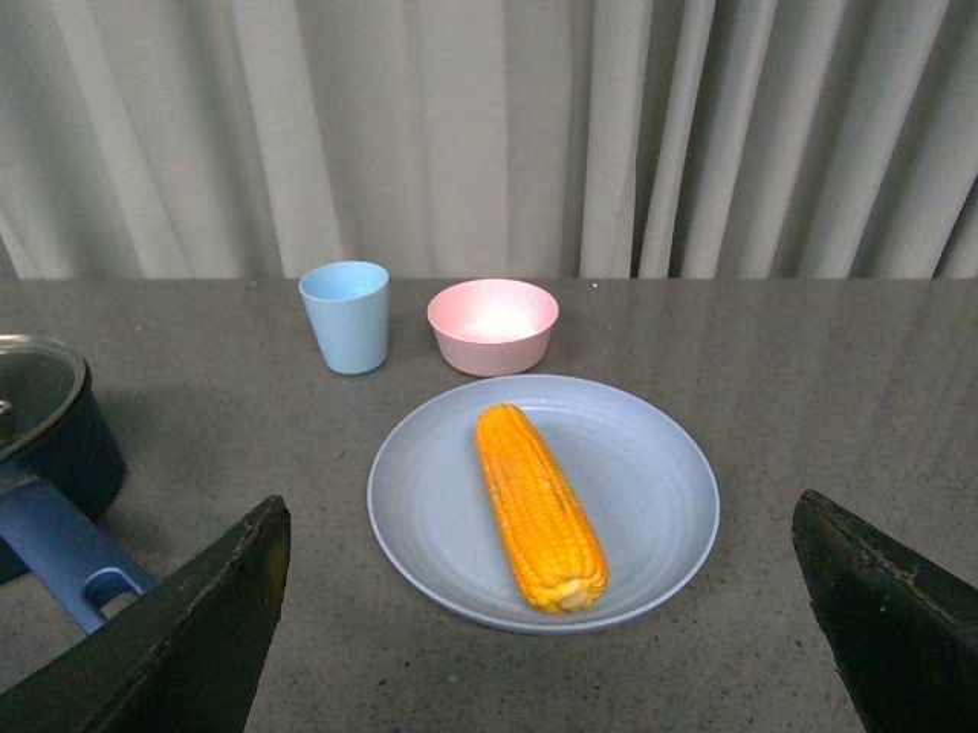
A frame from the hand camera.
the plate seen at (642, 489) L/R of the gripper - right
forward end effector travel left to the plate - 10 inches
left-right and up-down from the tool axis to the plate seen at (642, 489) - right 4 inches, down 8 inches
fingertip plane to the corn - 8 inches
